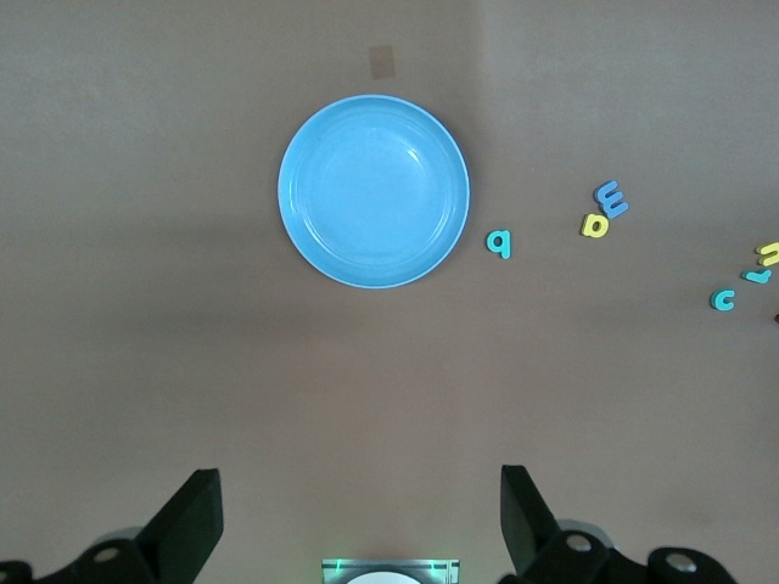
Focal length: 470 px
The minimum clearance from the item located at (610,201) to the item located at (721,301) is 5.8 in.
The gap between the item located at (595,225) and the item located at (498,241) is 3.1 in.
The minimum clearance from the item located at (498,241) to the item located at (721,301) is 9.5 in.
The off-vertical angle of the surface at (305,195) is 68 degrees.
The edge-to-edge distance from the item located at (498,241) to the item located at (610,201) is 3.8 in.
